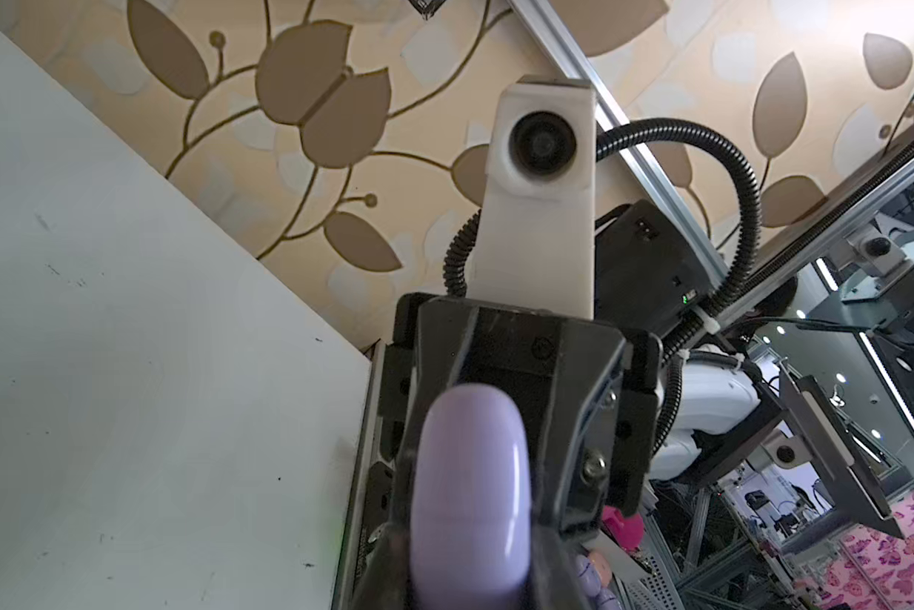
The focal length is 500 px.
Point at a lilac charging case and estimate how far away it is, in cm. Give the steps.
Pixel: (473, 461)
Opposite edges: (411, 536), (528, 537)
Size in pixels = √((528 - 411)² + (537 - 536)²) = 117 px
Physical size ≈ 1.8 cm
Distance = focal length · physical size / size in pixels = 500 · 1.8 / 117 = 7.7 cm
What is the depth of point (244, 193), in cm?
61.0
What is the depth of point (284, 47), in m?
0.557
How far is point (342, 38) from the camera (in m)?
0.559
